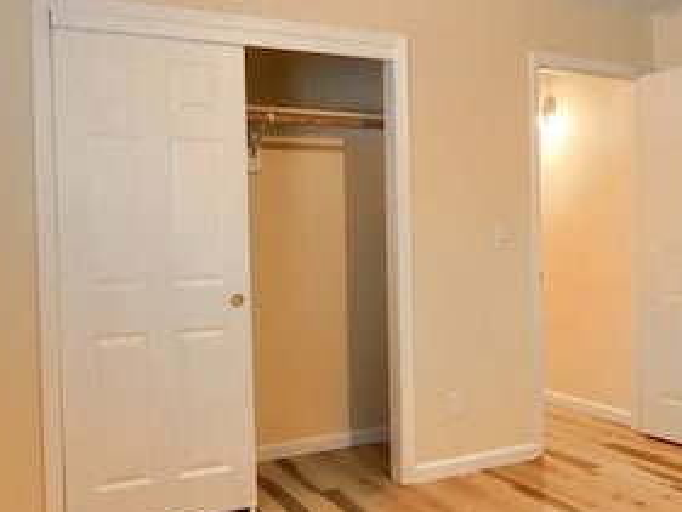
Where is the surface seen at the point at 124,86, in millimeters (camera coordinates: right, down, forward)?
(-847, -674, 2966)

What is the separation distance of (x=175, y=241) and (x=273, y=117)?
1.05 metres

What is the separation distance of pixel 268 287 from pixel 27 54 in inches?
66.1

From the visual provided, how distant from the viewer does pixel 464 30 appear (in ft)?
11.8

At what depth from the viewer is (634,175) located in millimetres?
4091

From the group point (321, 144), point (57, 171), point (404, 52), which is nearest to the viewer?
point (57, 171)

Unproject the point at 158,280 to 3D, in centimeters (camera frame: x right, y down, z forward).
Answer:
(-73, 10, 303)

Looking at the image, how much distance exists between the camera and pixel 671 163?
3.86m

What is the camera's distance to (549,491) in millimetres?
3278

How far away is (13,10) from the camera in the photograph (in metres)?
2.80

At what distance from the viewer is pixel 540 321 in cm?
376

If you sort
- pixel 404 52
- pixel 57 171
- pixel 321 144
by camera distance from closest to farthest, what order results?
pixel 57 171 < pixel 404 52 < pixel 321 144

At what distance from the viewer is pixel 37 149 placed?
283 centimetres

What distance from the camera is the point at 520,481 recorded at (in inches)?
135

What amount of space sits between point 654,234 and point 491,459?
1.57 metres

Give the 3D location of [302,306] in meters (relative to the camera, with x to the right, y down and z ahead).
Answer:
(-0.20, 0.29, 4.07)

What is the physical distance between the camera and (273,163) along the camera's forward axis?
399cm

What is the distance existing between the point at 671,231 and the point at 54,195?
121 inches

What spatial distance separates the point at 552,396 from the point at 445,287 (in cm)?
183

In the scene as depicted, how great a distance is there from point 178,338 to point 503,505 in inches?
62.2

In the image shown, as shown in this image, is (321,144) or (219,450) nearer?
(219,450)

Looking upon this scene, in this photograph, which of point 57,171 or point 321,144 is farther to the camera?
point 321,144

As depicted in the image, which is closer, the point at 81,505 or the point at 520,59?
the point at 81,505
